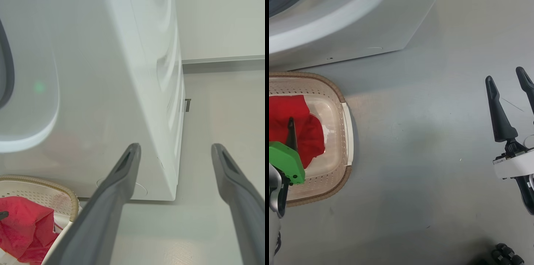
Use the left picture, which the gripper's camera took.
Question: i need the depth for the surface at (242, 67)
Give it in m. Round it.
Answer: 0.79

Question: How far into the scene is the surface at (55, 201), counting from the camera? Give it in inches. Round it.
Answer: 17

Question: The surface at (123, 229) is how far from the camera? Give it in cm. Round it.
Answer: 42

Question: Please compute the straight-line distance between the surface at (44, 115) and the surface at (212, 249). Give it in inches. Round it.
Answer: 15

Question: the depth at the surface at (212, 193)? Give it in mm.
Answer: 406

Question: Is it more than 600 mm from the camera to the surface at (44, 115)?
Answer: No

